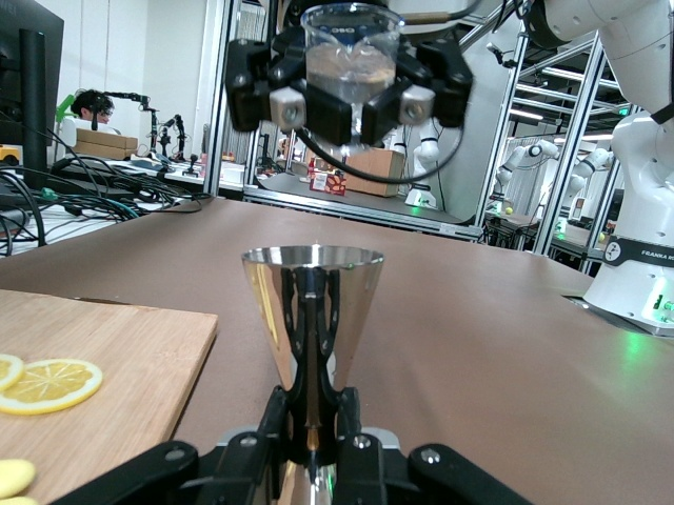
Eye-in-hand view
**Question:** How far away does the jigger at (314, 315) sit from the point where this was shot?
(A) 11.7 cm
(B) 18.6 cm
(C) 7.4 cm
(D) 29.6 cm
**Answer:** A

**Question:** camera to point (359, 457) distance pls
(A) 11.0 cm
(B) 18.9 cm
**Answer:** A

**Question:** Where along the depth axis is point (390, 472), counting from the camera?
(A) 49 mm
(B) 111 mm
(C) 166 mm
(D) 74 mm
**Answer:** B

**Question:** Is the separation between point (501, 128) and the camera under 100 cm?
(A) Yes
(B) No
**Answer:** B

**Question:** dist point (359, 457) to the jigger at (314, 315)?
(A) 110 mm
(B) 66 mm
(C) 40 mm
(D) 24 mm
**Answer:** C

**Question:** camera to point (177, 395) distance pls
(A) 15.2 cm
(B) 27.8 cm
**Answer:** B

